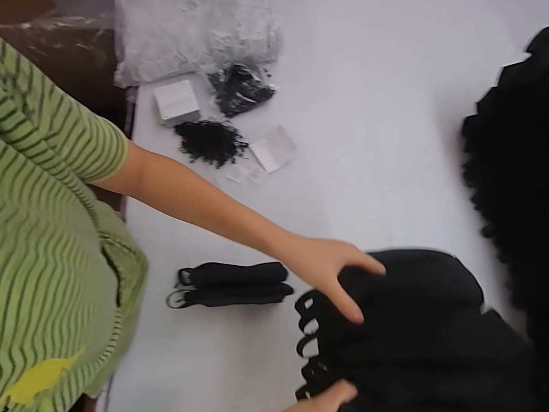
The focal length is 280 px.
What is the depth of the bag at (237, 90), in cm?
73.6
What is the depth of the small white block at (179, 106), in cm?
72.3
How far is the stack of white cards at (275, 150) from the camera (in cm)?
70.3
